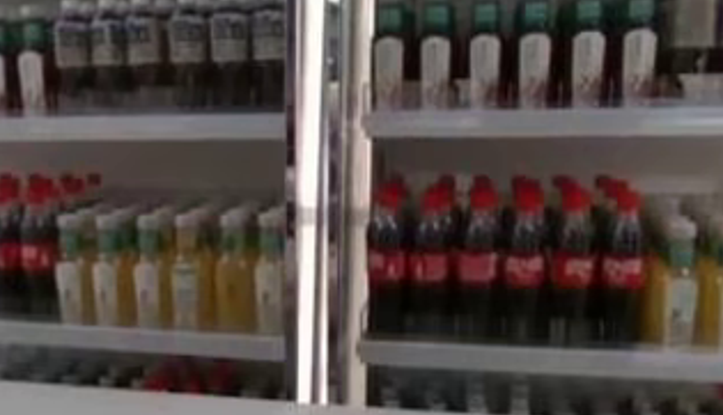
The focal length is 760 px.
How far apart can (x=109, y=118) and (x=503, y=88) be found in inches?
25.56

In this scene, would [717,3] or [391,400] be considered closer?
[717,3]

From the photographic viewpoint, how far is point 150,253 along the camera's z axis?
127.1cm

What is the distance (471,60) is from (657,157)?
492 mm

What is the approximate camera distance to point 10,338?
1.289 meters

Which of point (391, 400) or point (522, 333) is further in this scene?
point (391, 400)

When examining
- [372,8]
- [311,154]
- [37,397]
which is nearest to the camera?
[37,397]

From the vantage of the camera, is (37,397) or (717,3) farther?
(717,3)

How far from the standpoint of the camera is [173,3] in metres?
1.301

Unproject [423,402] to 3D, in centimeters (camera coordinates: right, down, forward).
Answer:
(10.8, 34.6, 133.8)

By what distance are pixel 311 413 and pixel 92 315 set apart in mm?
747

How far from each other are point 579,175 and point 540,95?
344 mm

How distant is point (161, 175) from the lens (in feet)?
5.275

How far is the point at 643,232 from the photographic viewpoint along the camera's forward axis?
4.117 ft

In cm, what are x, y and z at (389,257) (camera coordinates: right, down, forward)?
(4.0, 8.1, 119.7)

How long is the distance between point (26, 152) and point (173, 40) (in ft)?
1.928

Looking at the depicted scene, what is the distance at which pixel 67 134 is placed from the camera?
1296 mm

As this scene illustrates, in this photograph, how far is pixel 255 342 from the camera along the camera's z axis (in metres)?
1.213

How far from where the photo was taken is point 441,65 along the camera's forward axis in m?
1.211

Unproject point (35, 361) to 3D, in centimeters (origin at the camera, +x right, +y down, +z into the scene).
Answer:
(-67.9, 31.8, 150.7)

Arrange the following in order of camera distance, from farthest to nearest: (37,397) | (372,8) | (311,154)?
(372,8) > (311,154) > (37,397)

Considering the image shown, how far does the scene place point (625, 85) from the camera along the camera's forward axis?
3.866ft

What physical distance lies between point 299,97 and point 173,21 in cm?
33.0
